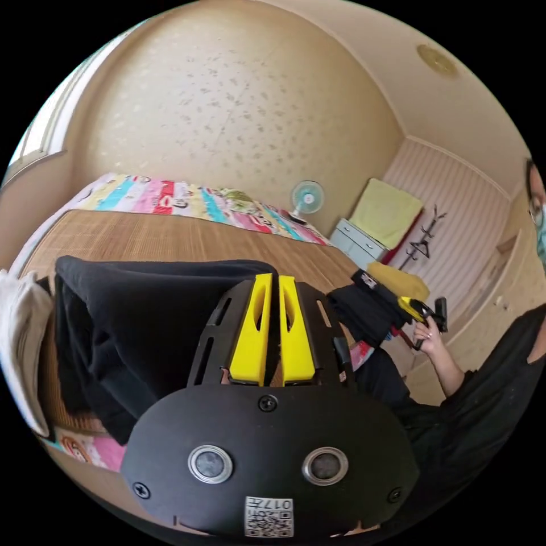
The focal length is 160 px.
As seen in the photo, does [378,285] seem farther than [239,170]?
No

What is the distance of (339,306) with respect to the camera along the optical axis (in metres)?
0.869

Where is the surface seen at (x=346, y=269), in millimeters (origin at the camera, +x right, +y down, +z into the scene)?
(698, -100, 1502)

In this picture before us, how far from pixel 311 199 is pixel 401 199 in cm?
199.0

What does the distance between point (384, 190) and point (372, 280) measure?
2.939 meters

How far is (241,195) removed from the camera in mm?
1726

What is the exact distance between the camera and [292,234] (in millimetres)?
1659

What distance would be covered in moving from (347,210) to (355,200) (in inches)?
11.97

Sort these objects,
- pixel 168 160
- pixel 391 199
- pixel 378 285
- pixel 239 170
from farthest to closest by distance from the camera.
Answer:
pixel 391 199 → pixel 239 170 → pixel 168 160 → pixel 378 285

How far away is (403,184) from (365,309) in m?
3.637

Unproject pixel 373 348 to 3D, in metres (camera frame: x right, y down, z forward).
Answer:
(0.551, 0.385, 0.758)

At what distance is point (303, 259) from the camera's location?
1273mm

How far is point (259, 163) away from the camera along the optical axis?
178.1cm

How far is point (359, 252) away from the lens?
9.664 ft

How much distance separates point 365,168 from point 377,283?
308.9cm

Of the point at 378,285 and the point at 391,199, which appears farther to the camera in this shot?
the point at 391,199

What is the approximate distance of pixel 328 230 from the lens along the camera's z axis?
10.920ft

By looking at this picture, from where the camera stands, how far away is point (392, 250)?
2646 millimetres

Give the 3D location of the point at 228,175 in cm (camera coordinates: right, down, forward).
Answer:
(-59.4, -131.1, 172.3)

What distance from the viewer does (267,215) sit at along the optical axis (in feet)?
6.008

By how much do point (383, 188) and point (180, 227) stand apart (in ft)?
11.888

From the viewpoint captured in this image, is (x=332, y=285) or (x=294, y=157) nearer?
(x=332, y=285)

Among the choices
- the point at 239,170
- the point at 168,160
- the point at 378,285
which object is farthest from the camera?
the point at 239,170
